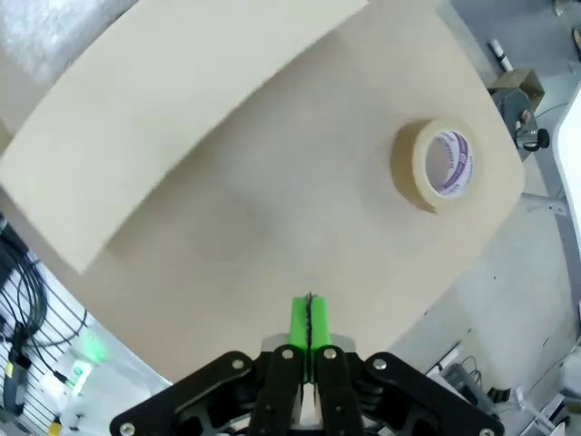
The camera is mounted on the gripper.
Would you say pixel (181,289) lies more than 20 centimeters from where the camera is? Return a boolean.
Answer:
true
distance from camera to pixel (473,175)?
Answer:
~36.8 centimeters
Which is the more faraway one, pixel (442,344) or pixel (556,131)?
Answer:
pixel (442,344)
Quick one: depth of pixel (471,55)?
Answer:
~124.5 centimeters
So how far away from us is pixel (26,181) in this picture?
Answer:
~21.9 centimeters
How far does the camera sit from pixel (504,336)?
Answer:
~155.0 centimeters
